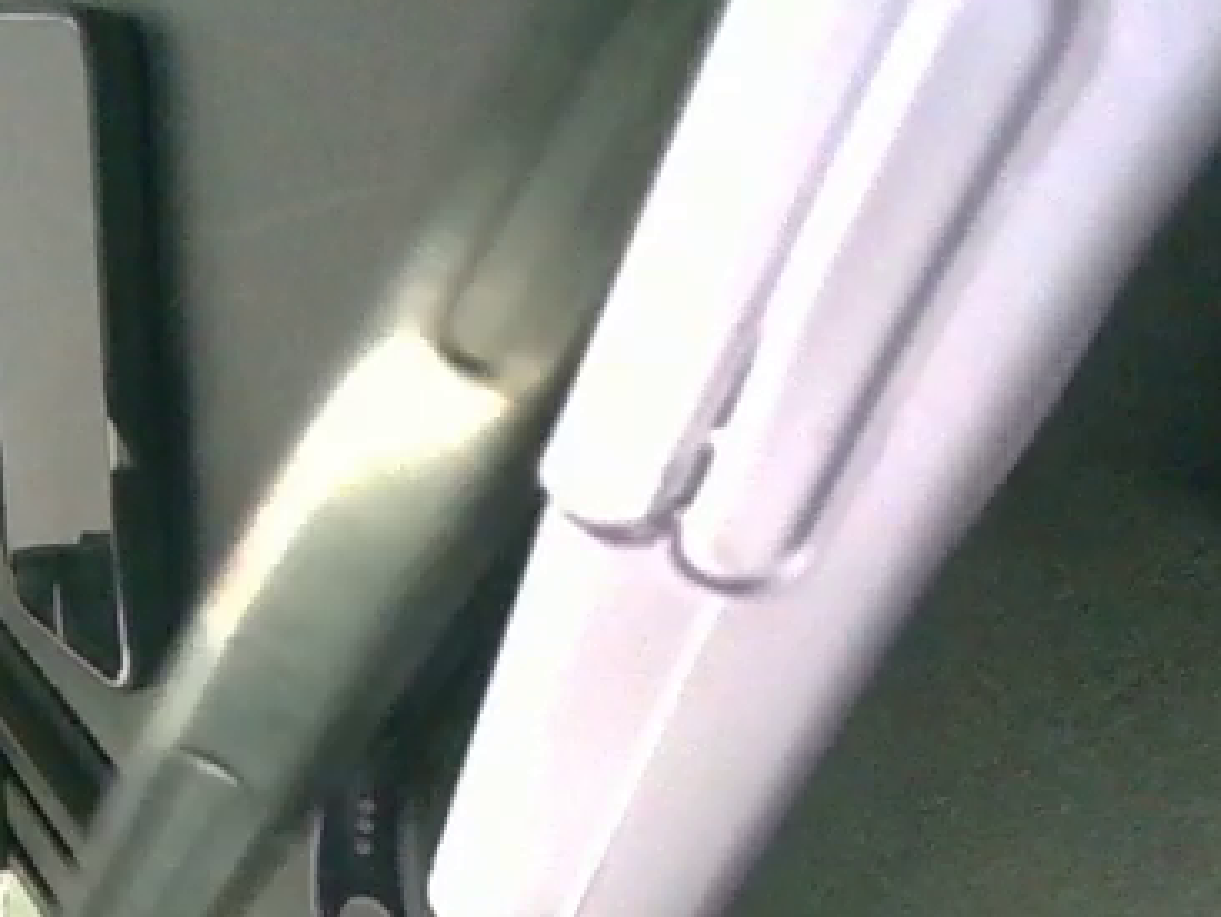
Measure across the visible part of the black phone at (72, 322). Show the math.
Real size ≈ 14.8 cm
Opposite edges: (47, 3), (101, 675)
Size in the image = sqrt((101 - 47)^2 + (675 - 3)^2) = 674 px
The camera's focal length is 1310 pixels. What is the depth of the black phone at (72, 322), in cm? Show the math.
Distance = focal length * real size / size in the image = 1310 * 14.8 / 674 = 28.8 cm
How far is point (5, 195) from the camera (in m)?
0.30
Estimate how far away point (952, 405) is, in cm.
5.0
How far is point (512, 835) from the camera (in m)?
0.06
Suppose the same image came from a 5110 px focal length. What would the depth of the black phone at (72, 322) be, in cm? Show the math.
Distance = focal length * real size / size in the image = 5110 * 14.8 / 674 = 112.2 cm
